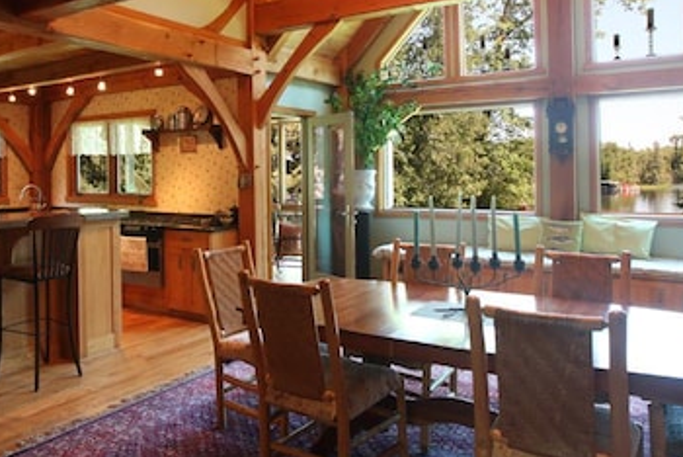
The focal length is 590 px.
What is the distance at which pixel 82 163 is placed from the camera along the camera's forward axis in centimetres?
751

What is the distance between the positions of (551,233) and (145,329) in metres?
3.98

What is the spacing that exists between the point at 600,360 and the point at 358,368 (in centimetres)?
102

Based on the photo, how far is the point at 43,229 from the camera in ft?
11.6

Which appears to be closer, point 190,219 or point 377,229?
point 190,219

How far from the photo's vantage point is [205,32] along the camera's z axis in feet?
15.6

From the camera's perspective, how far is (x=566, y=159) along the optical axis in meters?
6.20

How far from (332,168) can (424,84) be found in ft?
4.72

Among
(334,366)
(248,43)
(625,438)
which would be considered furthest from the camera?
(248,43)

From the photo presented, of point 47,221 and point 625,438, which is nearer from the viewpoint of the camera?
point 625,438

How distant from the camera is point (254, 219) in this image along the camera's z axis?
212 inches

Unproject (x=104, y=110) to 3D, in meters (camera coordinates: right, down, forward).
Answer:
(-3.01, -1.49, 7.11)

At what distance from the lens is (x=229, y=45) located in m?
4.98

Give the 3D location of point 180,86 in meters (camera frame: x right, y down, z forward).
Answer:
(-1.81, -1.58, 6.34)

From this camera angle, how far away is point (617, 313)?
71.4 inches

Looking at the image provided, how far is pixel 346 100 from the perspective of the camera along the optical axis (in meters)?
7.16

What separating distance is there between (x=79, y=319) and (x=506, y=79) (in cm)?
483

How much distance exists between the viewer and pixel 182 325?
525 cm

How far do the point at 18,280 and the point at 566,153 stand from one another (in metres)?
5.09

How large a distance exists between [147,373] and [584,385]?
291 centimetres

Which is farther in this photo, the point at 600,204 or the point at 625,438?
the point at 600,204

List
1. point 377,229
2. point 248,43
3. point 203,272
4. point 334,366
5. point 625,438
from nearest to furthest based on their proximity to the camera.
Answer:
point 625,438
point 334,366
point 203,272
point 248,43
point 377,229

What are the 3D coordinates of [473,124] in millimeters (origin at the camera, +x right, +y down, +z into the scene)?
(1478, -1223, 6968)
